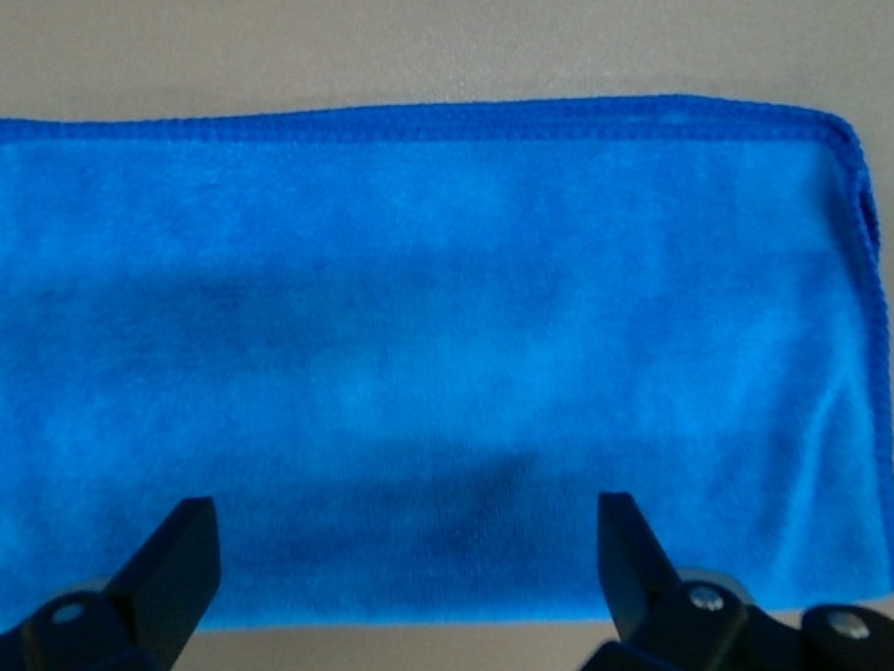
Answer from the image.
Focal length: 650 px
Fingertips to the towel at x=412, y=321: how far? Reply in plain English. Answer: Straight-line range from the fingertips to the towel at x=412, y=321: 5.1 cm.
